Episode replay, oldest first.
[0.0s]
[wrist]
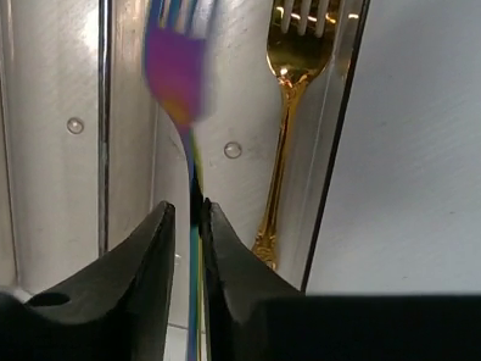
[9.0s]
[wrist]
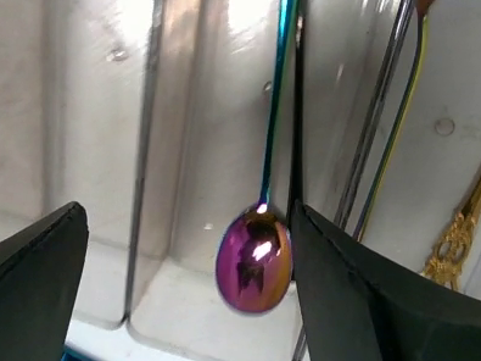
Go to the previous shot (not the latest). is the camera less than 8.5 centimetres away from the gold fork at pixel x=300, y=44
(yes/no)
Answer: No.
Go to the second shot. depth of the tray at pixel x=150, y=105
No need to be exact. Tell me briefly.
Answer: About 24 centimetres.
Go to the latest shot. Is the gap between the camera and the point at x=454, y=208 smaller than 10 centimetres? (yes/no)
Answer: No.
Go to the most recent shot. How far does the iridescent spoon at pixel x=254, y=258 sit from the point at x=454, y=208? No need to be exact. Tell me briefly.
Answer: Looks like 10 centimetres.
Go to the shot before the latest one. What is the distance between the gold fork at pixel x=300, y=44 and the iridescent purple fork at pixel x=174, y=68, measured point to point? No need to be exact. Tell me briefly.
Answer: About 6 centimetres, straight-line.
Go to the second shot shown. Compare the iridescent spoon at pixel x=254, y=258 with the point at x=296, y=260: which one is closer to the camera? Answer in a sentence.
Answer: The point at x=296, y=260 is nearer the lens.
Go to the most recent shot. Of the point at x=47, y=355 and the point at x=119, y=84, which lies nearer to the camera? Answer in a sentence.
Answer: It looks like the point at x=47, y=355 is nearer.
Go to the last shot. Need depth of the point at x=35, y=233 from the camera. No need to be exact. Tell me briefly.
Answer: 11 centimetres or so.
